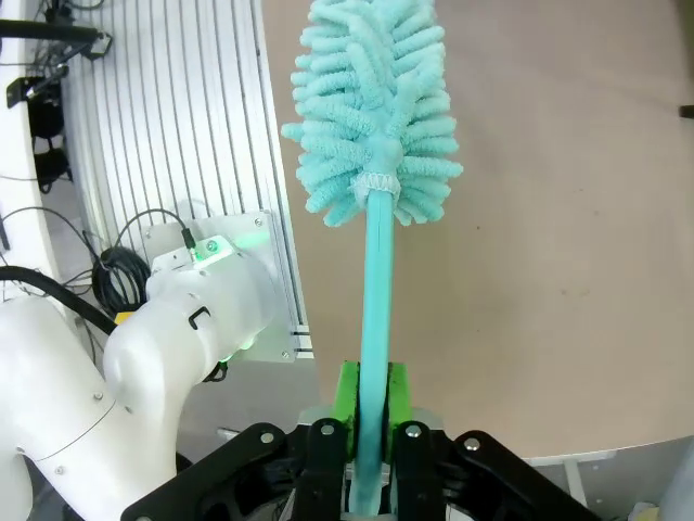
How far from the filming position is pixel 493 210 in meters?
0.32

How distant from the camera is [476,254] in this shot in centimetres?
34.3

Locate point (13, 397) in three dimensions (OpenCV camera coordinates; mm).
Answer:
(-264, 103, 232)

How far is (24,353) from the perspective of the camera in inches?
9.58

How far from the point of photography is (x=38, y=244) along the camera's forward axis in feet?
1.88

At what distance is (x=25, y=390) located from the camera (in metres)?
0.24

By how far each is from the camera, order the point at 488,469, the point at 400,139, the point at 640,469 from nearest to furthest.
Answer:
the point at 488,469 < the point at 400,139 < the point at 640,469

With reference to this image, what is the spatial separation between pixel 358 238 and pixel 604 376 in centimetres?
29.5

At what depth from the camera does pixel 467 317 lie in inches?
14.46

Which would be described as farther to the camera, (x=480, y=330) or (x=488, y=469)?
(x=480, y=330)

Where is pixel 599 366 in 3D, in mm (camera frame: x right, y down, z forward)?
(265, 96, 335)

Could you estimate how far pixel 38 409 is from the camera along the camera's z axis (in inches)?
9.53

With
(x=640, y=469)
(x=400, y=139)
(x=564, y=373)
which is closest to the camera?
(x=400, y=139)

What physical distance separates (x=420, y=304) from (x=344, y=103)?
26.4 cm

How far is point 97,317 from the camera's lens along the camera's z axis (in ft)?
1.33

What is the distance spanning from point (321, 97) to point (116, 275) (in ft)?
2.05

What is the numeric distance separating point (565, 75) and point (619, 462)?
168.2 centimetres

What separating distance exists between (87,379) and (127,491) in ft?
0.34

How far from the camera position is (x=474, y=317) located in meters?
0.36

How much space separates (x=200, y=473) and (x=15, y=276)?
387 millimetres

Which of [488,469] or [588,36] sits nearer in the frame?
[488,469]

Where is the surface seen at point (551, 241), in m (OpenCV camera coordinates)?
(0.188, -0.027, 0.314)

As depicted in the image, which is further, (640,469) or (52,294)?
(640,469)
